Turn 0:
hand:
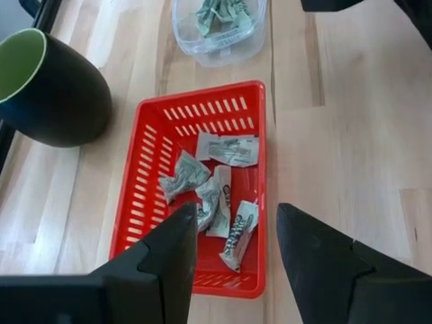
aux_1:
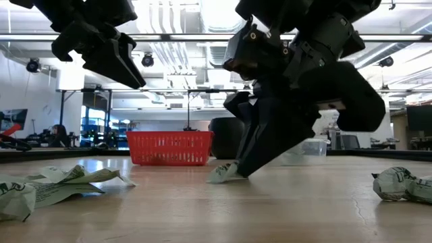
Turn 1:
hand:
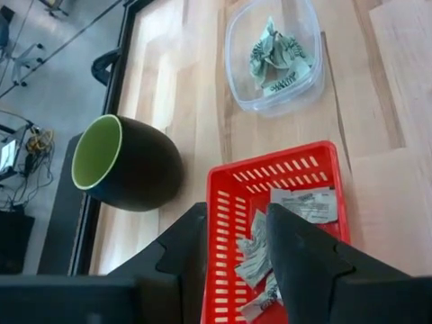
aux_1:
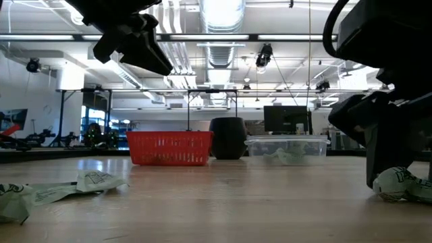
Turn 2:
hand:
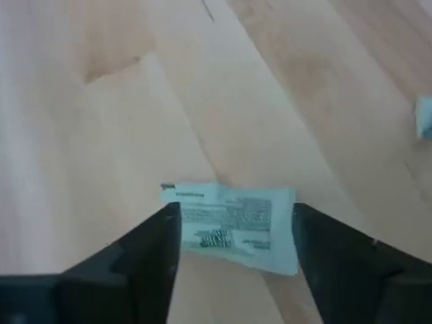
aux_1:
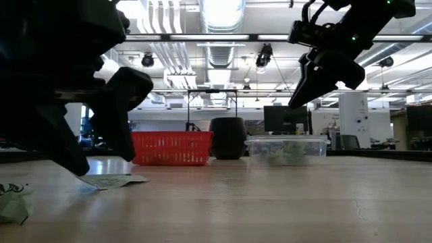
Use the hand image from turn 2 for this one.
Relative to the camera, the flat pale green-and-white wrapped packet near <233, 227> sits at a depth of 11cm.
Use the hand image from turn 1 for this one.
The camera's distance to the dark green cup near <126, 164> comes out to 29cm.
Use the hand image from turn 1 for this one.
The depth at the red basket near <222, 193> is 27cm.
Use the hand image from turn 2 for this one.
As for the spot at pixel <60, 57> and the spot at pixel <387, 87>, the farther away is the spot at pixel <60, 57>.
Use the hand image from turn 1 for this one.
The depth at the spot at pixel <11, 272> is 210cm.
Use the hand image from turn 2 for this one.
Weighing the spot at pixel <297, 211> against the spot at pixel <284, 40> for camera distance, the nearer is the spot at pixel <297, 211>.
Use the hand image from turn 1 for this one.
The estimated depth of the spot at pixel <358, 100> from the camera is 27cm.
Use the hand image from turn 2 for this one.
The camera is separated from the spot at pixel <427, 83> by 13cm.
